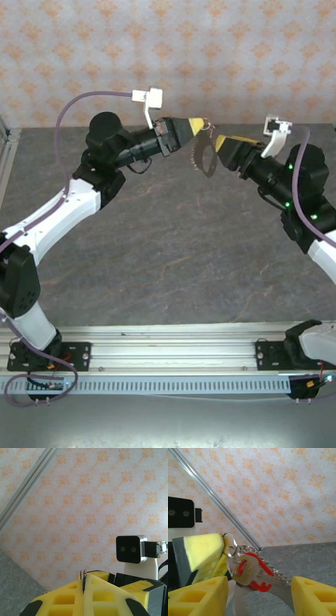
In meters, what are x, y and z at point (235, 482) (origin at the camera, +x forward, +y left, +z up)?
(0.679, 0.083, 0.245)

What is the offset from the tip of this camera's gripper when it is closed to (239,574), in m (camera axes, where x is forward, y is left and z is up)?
(0.027, 0.017, -0.003)

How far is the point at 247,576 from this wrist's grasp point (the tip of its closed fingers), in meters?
0.032

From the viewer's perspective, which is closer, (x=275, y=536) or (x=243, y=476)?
(x=243, y=476)

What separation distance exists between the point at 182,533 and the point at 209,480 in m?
0.675

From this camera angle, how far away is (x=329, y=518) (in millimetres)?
522

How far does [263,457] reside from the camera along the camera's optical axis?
504 mm

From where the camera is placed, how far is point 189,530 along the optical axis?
0.197 m

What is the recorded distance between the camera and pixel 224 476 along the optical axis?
689 millimetres

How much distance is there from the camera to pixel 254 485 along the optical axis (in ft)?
2.041

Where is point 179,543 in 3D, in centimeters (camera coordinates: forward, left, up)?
(14.1, 7.2, -1.1)

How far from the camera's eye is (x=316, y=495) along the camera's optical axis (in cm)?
48.8

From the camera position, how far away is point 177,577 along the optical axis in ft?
0.539

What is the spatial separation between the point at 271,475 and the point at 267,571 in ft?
1.609

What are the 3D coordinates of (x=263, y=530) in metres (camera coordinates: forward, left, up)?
(0.830, -0.072, 0.012)

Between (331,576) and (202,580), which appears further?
(331,576)

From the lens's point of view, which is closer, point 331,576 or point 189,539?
point 189,539

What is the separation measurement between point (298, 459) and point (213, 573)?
45.0 centimetres

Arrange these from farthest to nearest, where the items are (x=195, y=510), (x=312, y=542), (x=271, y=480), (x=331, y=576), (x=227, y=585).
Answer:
1. (x=312, y=542)
2. (x=271, y=480)
3. (x=331, y=576)
4. (x=195, y=510)
5. (x=227, y=585)

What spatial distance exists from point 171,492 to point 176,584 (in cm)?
70.0

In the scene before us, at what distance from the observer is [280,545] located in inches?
33.12

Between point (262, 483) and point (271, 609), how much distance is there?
515 millimetres

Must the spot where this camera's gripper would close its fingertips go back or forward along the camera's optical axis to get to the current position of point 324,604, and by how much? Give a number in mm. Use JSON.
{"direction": "back", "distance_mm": 36}

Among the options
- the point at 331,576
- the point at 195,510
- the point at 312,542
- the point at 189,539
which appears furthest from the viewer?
the point at 312,542

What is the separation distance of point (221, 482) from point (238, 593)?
70.2 centimetres

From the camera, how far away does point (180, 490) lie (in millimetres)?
750

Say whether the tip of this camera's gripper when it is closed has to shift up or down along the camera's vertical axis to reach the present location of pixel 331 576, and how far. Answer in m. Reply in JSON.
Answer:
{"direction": "down", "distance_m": 0.125}
